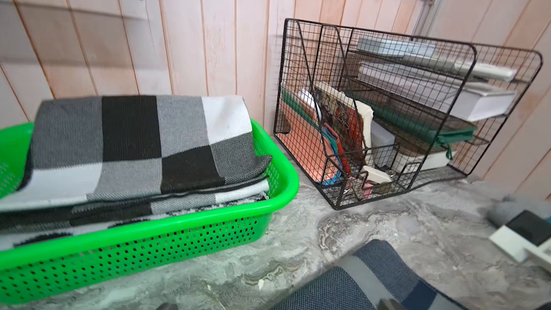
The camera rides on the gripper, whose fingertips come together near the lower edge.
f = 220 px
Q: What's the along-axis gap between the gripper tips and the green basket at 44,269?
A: In the gripper's forward direction, the gap from the tips to the green basket at 44,269 measures 0.082 metres.
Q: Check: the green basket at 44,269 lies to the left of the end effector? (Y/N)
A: Y
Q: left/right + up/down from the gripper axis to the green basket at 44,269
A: In the gripper's frame, pointing the fingers straight at the green basket at 44,269 calls for a shift of 0.210 metres to the left and 0.067 metres down.
